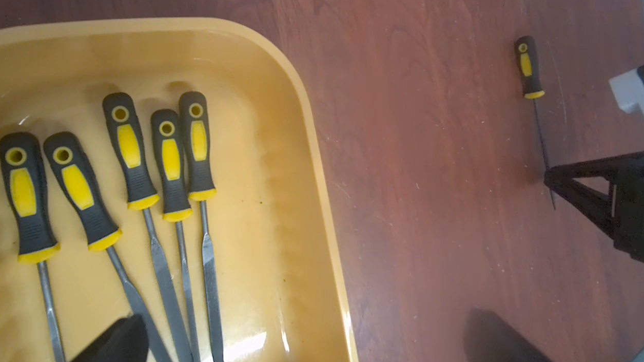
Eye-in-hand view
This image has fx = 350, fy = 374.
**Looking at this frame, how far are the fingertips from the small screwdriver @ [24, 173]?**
17 centimeters.

